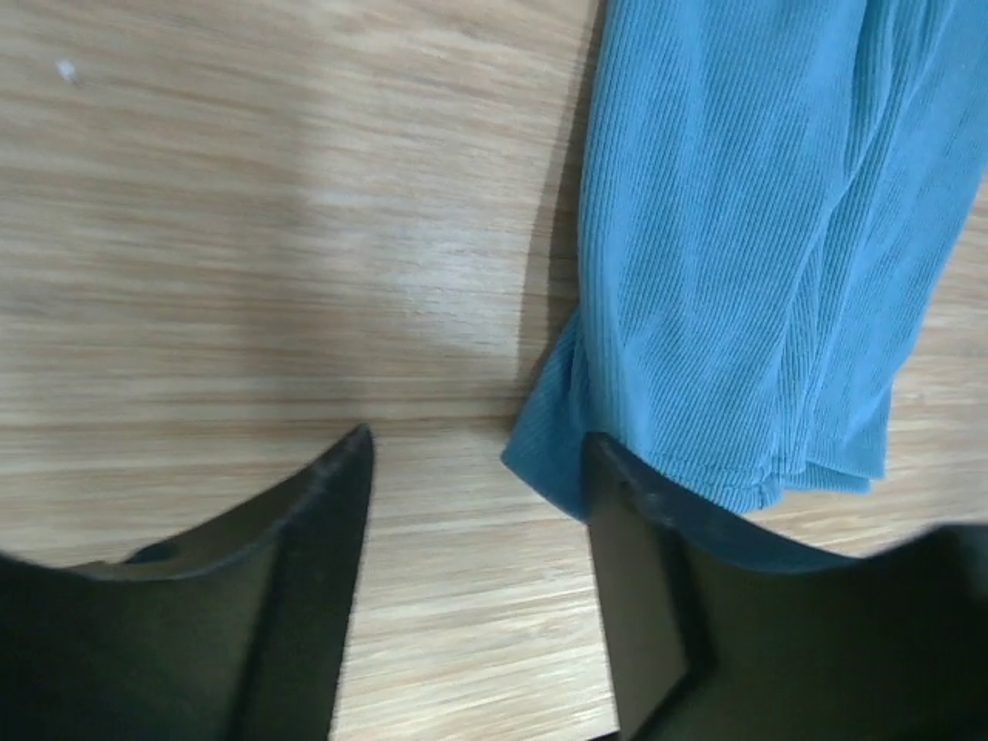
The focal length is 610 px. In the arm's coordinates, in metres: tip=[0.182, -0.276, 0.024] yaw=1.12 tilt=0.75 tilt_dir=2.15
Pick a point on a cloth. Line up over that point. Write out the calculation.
Cloth: at (783, 158)
Spot straight below the gripper: (457, 428)
Offset right in the picture ~ 0.089 m
Offset up in the picture ~ 0.071 m
Picture right, in the arm's axes = (cos(yaw), sin(yaw)) = (cos(1.12), sin(1.12)) = (0.436, 0.900)
Picture up, in the arm's axes = (-sin(yaw), cos(yaw)) = (-0.900, 0.436)
Move = offset right * picture right + offset up * picture up = 0.089 * (0.436, 0.900) + 0.071 * (-0.900, 0.436) = (-0.025, 0.111) m
Target = tip + move = (0.182, -0.276) + (-0.025, 0.111) = (0.157, -0.165) m
Distance to move = sqrt((-0.025)**2 + 0.111**2) = 0.114 m
Lined up already (within 0.02 m)? 0.114 >= 0.02, so no
